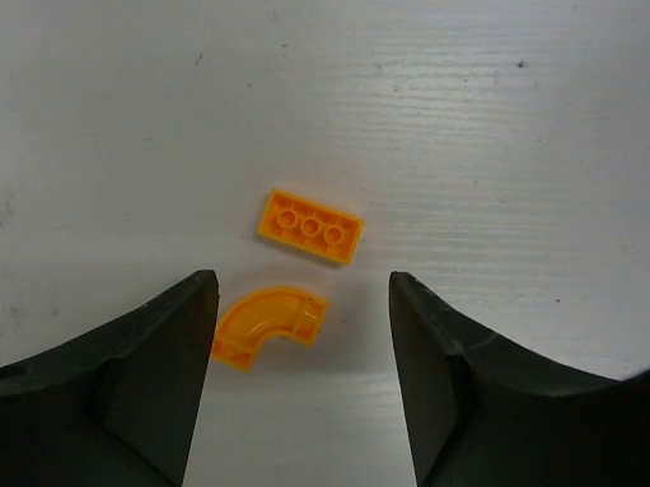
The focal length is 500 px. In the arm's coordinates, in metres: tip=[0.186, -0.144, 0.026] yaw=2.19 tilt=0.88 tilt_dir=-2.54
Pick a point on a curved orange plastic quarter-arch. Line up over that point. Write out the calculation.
Curved orange plastic quarter-arch: at (290, 313)
Spot straight below the gripper: (310, 275)
Error right in the picture ≈ -0.006 m
Error up in the picture ≈ -0.012 m
Picture right, in the arm's axes = (cos(yaw), sin(yaw)) = (cos(2.19), sin(2.19)) = (-0.580, 0.814)
Picture up, in the arm's axes = (-sin(yaw), cos(yaw)) = (-0.814, -0.580)
Move = error right × picture right + error up × picture up = -0.006 × (-0.580, 0.814) + (-0.012) × (-0.814, -0.580) = (0.013, 0.002) m
Target = tip + move = (0.186, -0.144) + (0.013, 0.002) = (0.199, -0.142) m
Length of the move = √(0.013² + 0.002²) = 0.013 m
Lined up before the move (within 0.02 m)? 0.013 < 0.02, so yes
